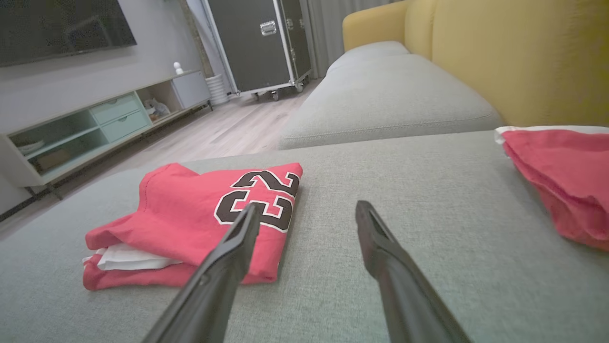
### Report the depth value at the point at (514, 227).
Around 18.8 cm.

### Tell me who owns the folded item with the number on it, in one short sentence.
I can't tell from the photo who owns it.

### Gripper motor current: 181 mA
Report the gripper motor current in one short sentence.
The gripper motor current is 181 mA.

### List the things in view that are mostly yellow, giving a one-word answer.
Backrest

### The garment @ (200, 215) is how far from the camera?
23.4 cm from the camera.

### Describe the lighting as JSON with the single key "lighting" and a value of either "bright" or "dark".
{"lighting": "bright"}

